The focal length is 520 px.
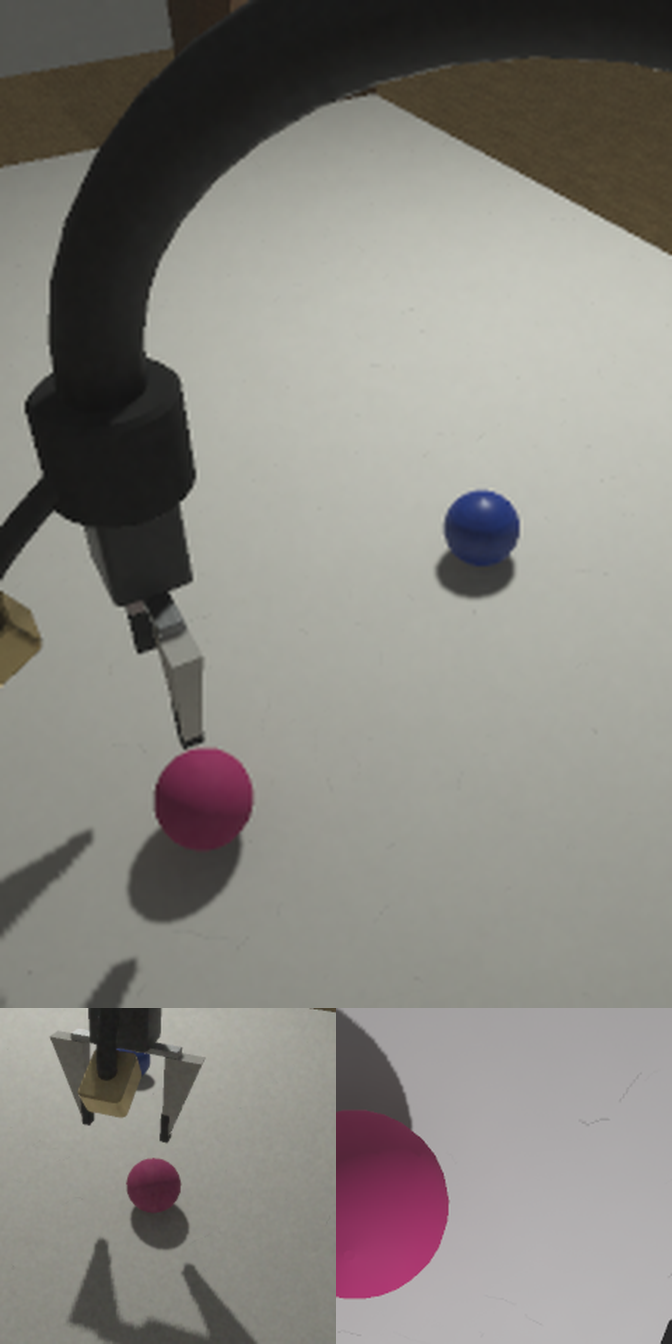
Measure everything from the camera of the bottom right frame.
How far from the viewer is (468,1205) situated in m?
0.193

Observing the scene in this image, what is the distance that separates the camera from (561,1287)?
0.710 ft

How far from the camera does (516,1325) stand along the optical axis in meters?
0.220

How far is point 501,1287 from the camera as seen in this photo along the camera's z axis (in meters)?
0.211
